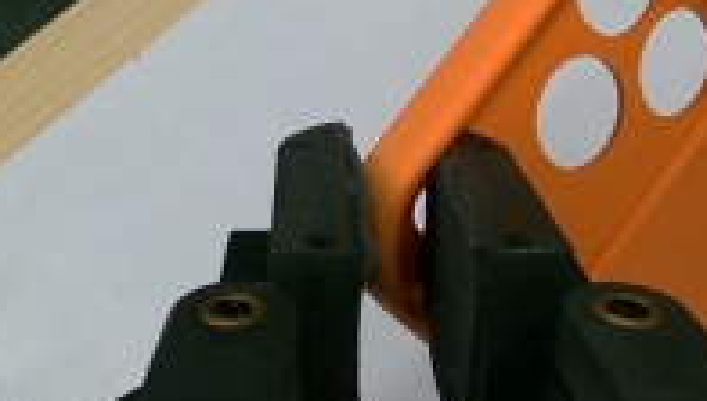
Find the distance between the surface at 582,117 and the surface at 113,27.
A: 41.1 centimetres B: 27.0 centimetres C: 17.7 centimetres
B
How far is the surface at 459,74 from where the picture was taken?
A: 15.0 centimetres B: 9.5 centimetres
B
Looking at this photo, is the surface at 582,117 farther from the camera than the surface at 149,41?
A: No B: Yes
A
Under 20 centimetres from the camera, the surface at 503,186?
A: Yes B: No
A
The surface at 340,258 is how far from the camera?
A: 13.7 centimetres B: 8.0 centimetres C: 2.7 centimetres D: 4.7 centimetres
B
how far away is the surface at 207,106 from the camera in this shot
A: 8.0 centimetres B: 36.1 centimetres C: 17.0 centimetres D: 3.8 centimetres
B
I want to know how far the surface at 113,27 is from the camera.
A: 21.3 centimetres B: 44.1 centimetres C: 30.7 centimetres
B
